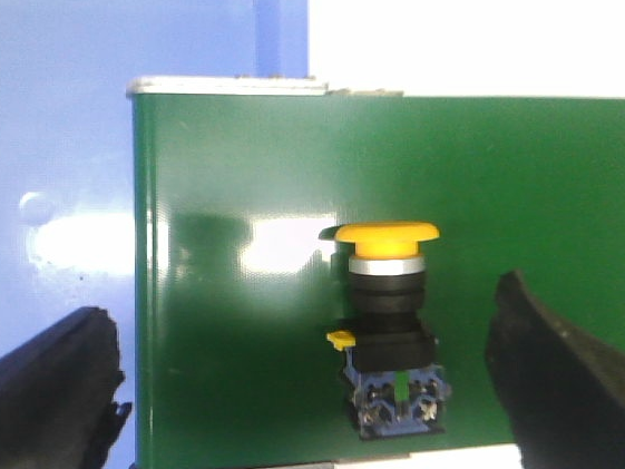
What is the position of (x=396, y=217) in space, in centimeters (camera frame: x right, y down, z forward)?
(3.5, -0.7, 22.9)

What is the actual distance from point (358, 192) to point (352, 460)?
0.11 metres

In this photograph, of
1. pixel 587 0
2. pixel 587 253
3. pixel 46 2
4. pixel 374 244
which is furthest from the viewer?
pixel 587 0

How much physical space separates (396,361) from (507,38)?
0.662ft

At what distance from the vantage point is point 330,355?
0.736ft

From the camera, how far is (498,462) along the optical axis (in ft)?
1.02

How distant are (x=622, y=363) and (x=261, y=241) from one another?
0.512 feet

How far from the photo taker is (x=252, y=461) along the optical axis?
0.22 meters

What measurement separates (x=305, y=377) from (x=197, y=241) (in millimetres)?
70

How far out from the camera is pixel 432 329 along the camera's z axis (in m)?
0.23

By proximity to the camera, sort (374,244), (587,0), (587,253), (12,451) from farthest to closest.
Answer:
1. (587,0)
2. (587,253)
3. (374,244)
4. (12,451)

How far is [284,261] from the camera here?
221 millimetres

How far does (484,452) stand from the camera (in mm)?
310

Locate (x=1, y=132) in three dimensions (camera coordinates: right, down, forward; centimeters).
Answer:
(-15.0, -4.9, 26.2)

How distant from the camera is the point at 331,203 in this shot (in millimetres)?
224

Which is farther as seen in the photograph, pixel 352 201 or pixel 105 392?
pixel 352 201

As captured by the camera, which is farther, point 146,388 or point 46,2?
point 46,2

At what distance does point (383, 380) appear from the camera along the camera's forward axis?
0.661 ft

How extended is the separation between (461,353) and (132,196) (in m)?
0.17

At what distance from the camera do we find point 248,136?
21.7 centimetres

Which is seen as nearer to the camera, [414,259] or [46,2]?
[414,259]

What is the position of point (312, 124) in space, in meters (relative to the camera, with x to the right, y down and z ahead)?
(0.000, -0.045, 0.221)
